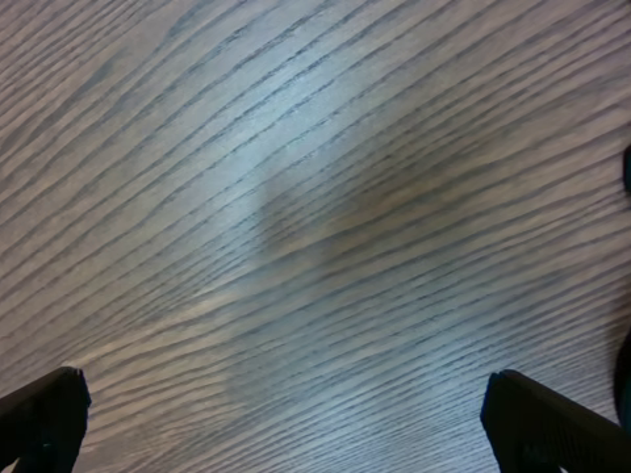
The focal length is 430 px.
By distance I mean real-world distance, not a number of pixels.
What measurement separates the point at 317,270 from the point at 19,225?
16.1 cm

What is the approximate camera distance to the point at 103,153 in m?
0.204

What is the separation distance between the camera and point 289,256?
212mm

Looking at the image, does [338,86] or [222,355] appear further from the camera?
[222,355]

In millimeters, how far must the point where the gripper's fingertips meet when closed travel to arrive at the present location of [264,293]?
124

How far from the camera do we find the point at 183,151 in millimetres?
202

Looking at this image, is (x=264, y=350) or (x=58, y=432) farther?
(x=264, y=350)

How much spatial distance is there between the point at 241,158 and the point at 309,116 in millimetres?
38

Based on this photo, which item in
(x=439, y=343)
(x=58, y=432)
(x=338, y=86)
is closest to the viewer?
(x=58, y=432)

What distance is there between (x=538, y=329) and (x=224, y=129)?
0.588 feet

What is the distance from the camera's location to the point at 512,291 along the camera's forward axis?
0.210 m

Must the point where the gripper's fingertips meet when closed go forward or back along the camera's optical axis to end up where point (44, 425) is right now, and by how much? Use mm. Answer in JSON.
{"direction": "back", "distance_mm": 19}

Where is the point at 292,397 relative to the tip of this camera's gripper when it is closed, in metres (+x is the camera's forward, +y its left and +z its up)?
(0.136, 0.006, -0.053)

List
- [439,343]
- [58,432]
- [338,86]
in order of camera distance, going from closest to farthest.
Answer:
[58,432] < [338,86] < [439,343]

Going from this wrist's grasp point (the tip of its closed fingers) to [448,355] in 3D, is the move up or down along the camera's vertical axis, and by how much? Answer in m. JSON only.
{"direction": "down", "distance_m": 0.025}

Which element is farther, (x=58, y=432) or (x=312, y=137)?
(x=312, y=137)

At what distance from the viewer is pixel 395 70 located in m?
0.189

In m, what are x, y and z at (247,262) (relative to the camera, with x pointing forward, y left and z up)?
(0.214, 0.034, -0.013)

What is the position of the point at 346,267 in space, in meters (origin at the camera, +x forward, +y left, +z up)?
(0.212, -0.015, -0.015)

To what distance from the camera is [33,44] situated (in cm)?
19.3

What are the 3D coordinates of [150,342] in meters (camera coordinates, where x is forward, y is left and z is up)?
(0.228, 0.090, -0.058)

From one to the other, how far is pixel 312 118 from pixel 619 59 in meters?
0.129

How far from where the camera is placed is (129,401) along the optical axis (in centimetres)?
23.8

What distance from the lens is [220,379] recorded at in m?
0.231

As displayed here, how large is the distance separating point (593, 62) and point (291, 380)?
20.2 centimetres

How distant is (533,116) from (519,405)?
0.482ft

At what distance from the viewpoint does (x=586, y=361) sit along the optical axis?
0.217m
